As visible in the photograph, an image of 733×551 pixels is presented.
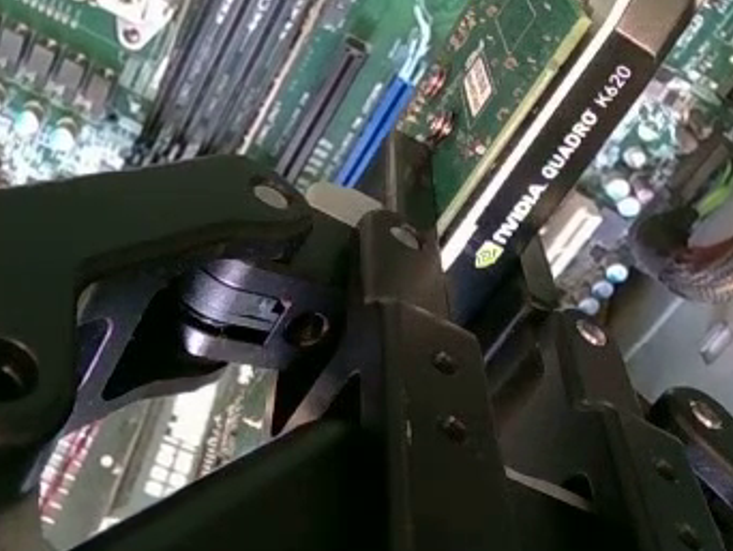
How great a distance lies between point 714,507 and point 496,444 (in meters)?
0.043

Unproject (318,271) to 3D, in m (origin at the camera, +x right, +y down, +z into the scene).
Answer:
(-0.006, -0.001, 0.113)

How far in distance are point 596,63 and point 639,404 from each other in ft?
0.162

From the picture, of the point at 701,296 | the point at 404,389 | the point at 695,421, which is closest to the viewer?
the point at 404,389

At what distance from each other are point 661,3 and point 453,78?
4.7 centimetres

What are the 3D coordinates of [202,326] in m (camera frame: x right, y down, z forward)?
(-0.020, 0.006, 0.108)

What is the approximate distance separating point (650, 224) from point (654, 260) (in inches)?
0.57

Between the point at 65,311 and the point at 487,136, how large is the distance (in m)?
0.075

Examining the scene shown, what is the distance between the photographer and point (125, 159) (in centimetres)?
31.2

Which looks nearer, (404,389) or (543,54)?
(404,389)

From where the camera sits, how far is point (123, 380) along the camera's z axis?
100mm

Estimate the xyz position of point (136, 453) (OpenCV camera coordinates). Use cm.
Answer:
(-7.5, 5.8, 28.3)

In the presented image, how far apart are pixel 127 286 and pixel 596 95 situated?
68mm

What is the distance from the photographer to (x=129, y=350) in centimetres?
10.3

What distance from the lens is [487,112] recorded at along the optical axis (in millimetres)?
134

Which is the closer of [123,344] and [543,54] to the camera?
[123,344]

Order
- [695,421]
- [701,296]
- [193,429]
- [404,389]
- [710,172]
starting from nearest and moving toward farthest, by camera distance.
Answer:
[404,389]
[695,421]
[701,296]
[710,172]
[193,429]

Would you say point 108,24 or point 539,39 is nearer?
point 539,39

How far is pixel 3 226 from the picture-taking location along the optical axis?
81 millimetres

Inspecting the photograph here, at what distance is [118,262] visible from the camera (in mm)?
85

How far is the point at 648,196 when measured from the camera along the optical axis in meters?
0.304

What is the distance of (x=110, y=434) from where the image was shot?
29.9 cm

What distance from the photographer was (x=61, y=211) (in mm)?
87
